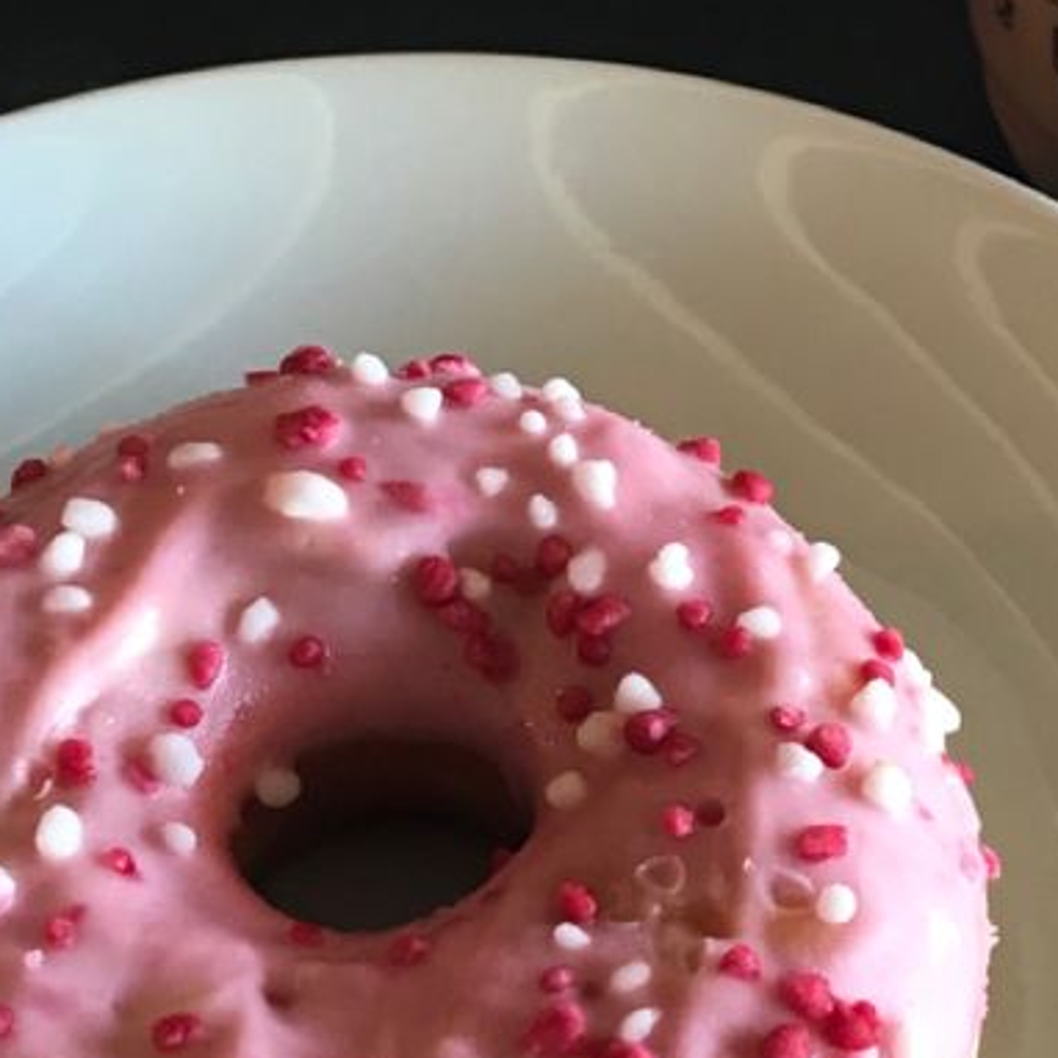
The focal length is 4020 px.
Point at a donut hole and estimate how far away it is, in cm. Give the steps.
Position in the image: (380, 832)
Opposite edges: (239, 865), (524, 799)
Apparent size = √((524 - 239)² + (865 - 799)²) = 293 px
Actual size ≈ 2.3 cm
Distance = focal length × actual size / apparent size = 4020 × 2.3 / 293 = 31.6 cm
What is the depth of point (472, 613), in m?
0.305
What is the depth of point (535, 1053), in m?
0.276
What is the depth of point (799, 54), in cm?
38.9
